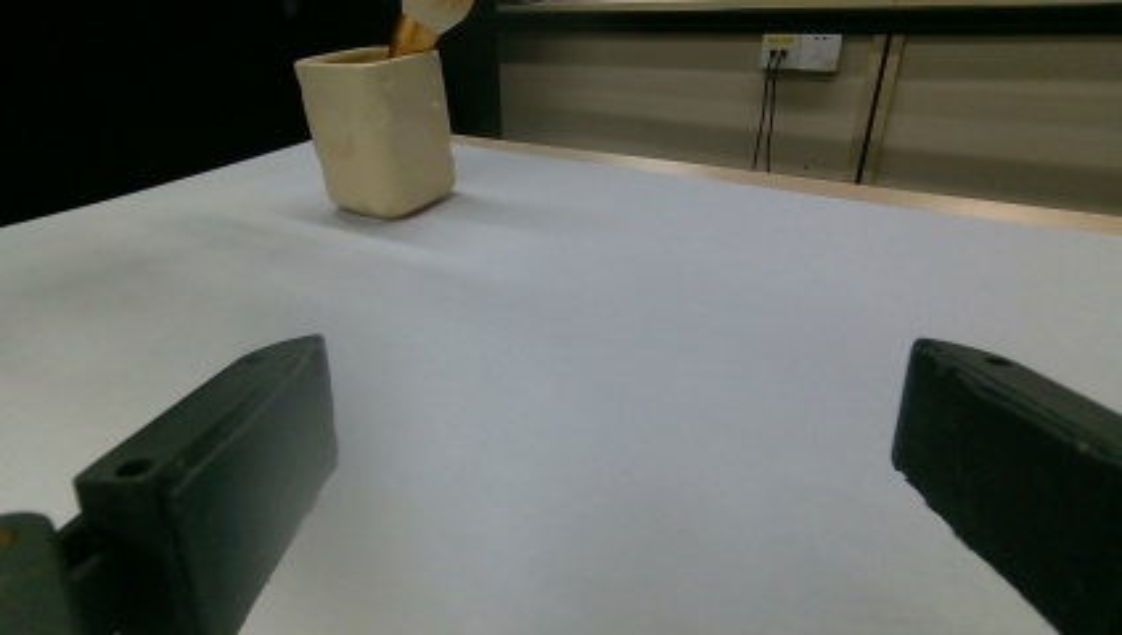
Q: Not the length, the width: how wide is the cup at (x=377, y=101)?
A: 97 millimetres
